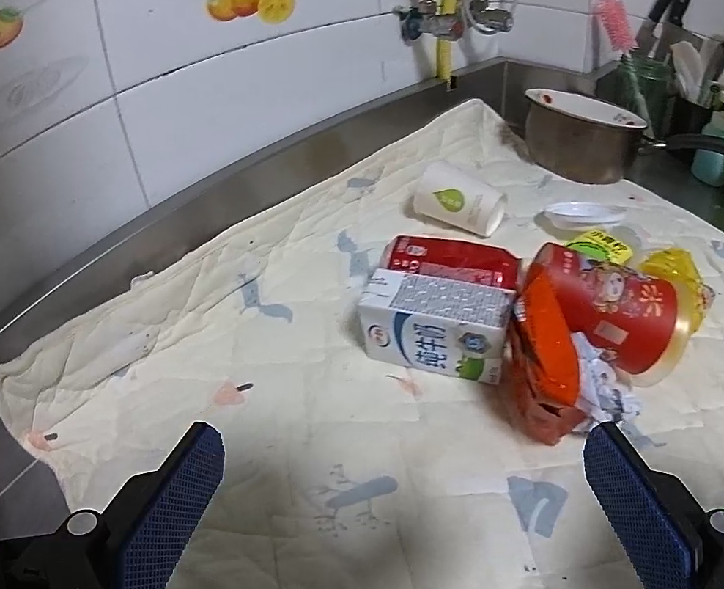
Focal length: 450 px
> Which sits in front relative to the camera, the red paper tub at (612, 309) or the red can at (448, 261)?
red paper tub
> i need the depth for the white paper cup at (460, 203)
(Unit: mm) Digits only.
455
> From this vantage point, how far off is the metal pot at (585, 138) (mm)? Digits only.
513
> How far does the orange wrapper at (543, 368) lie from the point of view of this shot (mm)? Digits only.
246
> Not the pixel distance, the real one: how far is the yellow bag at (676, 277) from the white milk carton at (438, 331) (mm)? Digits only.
195
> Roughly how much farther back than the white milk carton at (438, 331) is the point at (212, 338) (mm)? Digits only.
80
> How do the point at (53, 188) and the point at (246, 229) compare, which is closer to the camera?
point at (53, 188)
